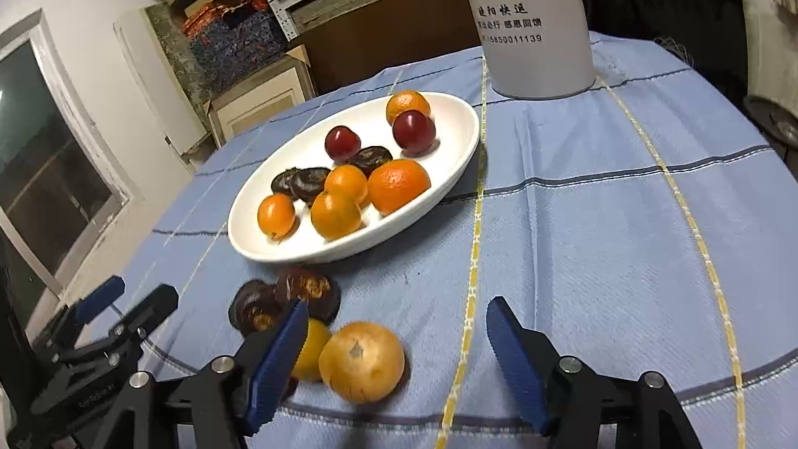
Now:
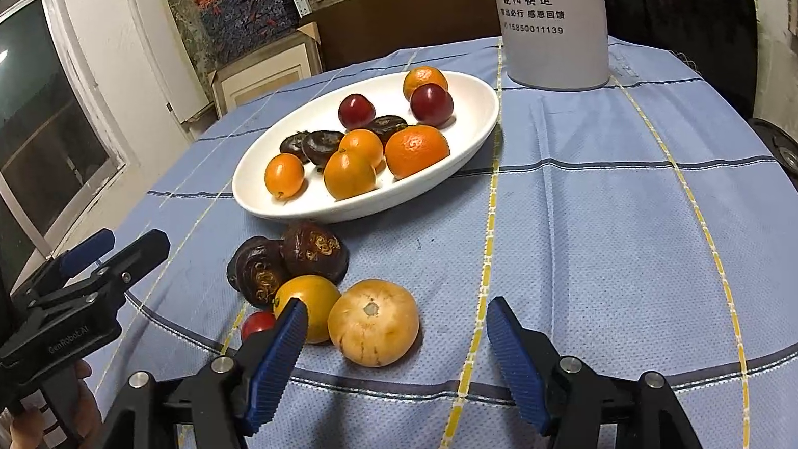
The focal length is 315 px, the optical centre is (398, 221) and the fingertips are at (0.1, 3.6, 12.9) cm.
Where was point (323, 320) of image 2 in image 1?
[314, 362]
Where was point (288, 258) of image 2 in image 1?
[281, 302]
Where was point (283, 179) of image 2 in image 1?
[274, 220]
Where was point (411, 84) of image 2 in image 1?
[393, 111]
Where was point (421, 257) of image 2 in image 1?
[408, 292]
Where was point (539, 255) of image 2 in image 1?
[523, 283]
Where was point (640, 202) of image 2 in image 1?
[628, 216]
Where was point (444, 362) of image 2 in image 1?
[431, 394]
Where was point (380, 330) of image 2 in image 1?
[365, 370]
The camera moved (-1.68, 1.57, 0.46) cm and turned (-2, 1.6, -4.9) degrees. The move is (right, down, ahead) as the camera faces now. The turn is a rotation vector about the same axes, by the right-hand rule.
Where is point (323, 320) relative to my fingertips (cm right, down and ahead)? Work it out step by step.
Match in image 1: (314, 362)
Lens distortion: too large to triangulate
Depth ≈ 14.8 cm
Right of the camera ≈ -3.8 cm
Down from the camera ≈ 4.9 cm
From the fingertips = (right, down, depth) - fingertips = (-3.8, 4.9, 14.8) - (0.1, 3.6, 12.9) = (-3.9, 1.3, 1.9) cm
Between the fingers? maybe
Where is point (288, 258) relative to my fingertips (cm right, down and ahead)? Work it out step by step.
Match in image 1: (281, 302)
Lens distortion: too large to triangulate
Depth ≈ 17.5 cm
Right of the camera ≈ -6.5 cm
Down from the camera ≈ 2.2 cm
From the fingertips = (right, down, depth) - fingertips = (-6.5, 2.2, 17.5) - (0.1, 3.6, 12.9) = (-6.6, -1.4, 4.6) cm
Between the fingers? no
